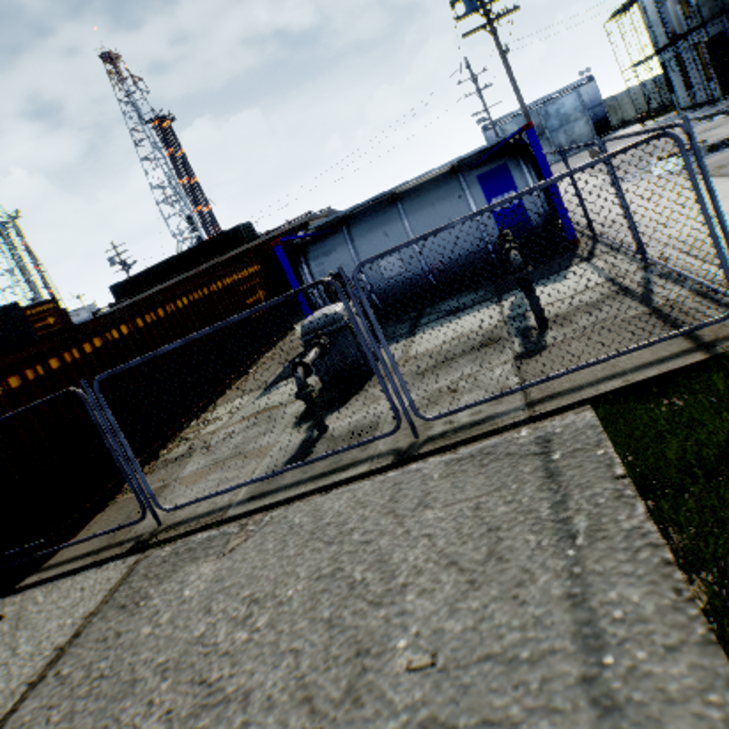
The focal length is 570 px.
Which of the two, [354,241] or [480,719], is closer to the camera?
[480,719]

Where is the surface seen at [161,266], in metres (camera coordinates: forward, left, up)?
(42.72, 15.57, 7.69)

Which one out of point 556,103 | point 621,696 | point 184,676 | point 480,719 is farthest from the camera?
point 556,103

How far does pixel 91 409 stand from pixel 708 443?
6888mm

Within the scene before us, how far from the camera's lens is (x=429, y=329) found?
1153 cm

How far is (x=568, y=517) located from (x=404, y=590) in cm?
107

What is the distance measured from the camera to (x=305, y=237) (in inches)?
561

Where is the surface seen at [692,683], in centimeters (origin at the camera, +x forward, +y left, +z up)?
(231, -124, -119)

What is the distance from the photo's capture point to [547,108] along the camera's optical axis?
54.2 meters

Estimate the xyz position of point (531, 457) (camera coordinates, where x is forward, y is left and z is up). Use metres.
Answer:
(4.29, -1.23, -0.66)

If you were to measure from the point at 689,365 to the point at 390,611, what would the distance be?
4.00 metres

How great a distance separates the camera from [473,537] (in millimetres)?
3737

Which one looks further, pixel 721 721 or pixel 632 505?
pixel 632 505

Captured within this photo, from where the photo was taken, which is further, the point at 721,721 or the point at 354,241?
the point at 354,241

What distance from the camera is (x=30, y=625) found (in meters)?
5.46

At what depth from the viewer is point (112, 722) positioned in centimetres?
365

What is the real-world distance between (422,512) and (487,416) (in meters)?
2.50

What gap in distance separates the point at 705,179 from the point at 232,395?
1117cm

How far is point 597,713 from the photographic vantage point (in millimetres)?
2374

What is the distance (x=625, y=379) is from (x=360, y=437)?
132 inches

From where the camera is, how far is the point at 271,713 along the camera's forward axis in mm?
3139

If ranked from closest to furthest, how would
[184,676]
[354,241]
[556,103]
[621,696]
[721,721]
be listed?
[721,721], [621,696], [184,676], [354,241], [556,103]

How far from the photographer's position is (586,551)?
3.18m
